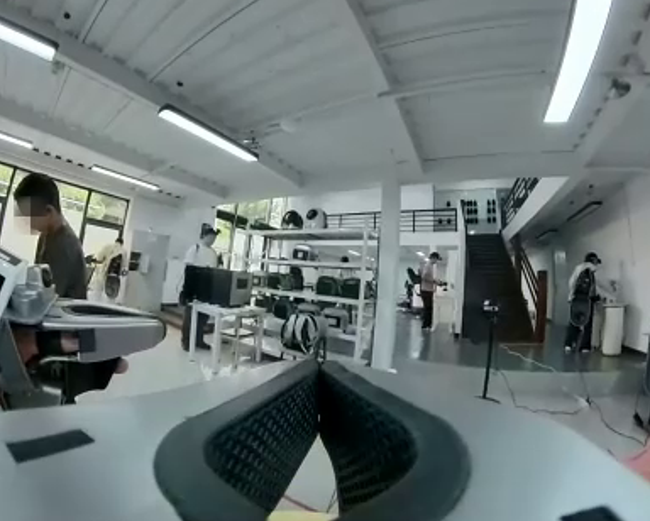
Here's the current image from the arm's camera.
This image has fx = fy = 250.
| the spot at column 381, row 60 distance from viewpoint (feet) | 5.1 |
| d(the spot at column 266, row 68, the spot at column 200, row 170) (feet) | 9.6 |
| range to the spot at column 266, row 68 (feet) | 5.9 |
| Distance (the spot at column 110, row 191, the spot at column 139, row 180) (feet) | 3.6 |
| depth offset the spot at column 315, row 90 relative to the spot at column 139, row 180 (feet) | -6.7 |
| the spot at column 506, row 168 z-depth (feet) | 8.8 |
